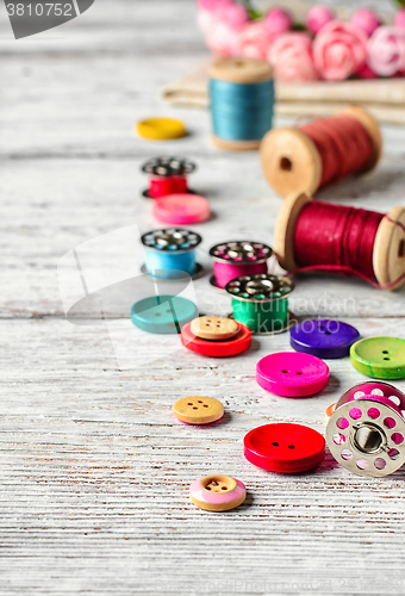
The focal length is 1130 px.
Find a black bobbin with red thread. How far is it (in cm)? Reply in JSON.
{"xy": [167, 177], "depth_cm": 42.7}
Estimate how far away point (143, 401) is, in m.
0.313
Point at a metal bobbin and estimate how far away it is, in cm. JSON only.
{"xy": [262, 303], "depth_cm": 33.7}
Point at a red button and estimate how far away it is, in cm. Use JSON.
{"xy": [285, 447], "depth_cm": 29.0}
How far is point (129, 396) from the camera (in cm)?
31.5
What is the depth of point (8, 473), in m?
0.289
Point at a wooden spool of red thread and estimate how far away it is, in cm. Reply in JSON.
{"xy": [311, 157], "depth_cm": 40.4}
